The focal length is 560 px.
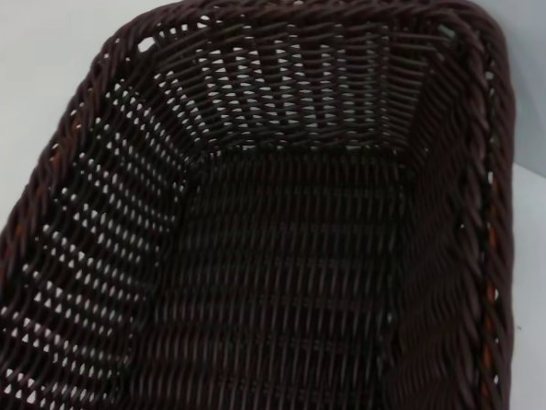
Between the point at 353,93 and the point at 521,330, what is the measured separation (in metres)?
0.158

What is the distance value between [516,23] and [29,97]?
398 mm

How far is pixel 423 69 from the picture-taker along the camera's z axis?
0.287m

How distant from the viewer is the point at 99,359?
324mm

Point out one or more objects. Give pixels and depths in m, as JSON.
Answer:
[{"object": "basket", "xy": [290, 255], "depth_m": 0.346}]

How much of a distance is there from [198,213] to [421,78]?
17.2 cm

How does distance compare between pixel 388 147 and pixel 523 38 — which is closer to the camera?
pixel 523 38

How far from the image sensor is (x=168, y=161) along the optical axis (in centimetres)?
37.4

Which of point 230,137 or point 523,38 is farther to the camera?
point 230,137

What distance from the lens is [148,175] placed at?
1.169 feet

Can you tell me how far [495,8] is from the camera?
253 mm

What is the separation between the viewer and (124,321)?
340mm

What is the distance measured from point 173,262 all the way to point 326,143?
0.418ft

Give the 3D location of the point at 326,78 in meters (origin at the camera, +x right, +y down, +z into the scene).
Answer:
(0.031, -0.072, 0.319)

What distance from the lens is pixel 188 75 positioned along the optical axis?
0.335 m

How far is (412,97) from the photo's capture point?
1.009 ft

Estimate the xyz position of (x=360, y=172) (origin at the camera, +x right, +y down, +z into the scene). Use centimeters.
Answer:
(5.7, -2.1, 36.3)
